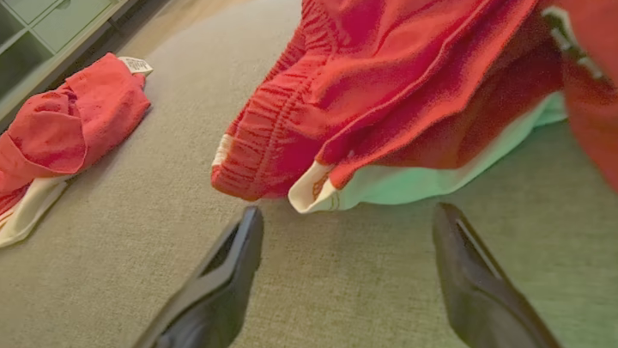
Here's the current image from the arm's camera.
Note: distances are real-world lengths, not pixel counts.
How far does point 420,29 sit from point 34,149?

~333 mm.

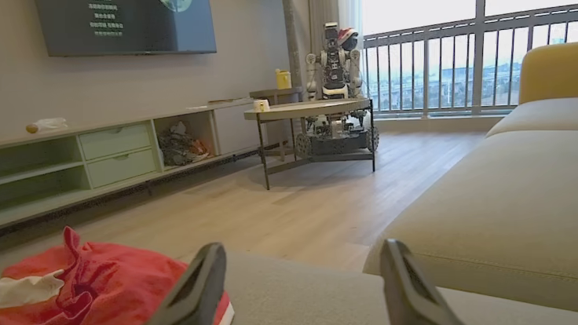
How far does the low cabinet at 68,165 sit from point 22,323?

~1740 mm.

